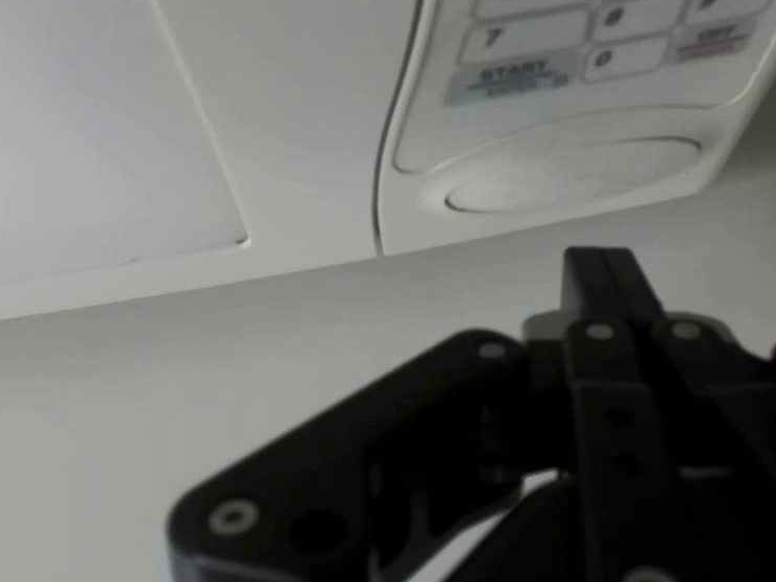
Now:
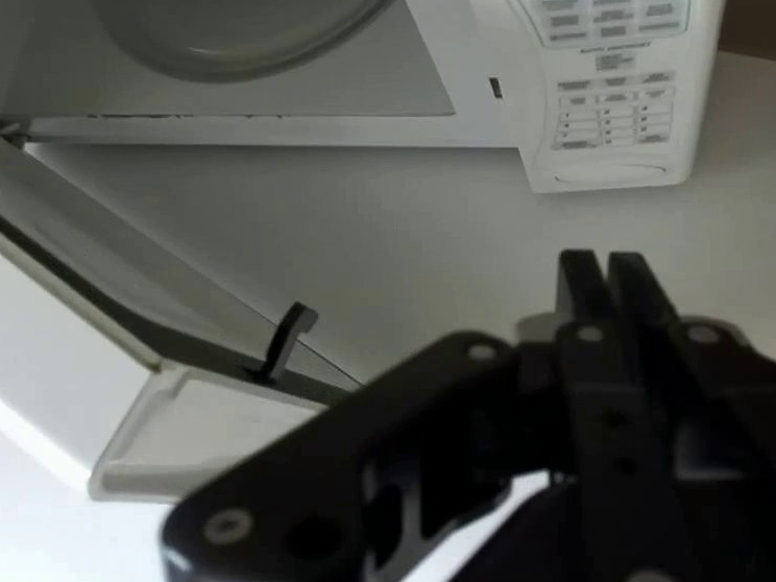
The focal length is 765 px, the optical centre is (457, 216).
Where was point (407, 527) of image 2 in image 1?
on the gripper
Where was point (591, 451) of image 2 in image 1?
on the gripper
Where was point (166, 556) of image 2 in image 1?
on the gripper
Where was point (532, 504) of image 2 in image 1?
on the gripper
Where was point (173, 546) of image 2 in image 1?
on the gripper
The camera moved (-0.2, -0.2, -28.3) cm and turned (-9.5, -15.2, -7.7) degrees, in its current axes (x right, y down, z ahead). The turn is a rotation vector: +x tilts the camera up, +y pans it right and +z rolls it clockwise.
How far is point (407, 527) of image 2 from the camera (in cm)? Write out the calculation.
Match in image 1: it moves with the camera, so can't triangulate
Depth by eye ~ 11.0 cm
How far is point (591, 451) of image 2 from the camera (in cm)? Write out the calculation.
Match in image 1: it moves with the camera, so can't triangulate
Depth by eye ~ 9.1 cm
